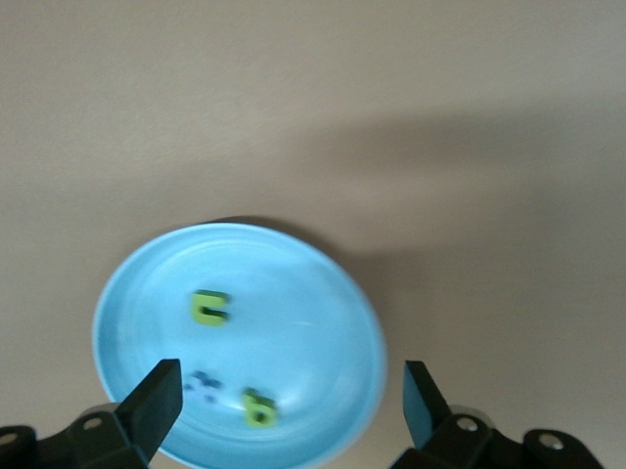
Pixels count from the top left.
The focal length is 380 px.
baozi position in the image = not in frame
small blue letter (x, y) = (x=202, y=387)
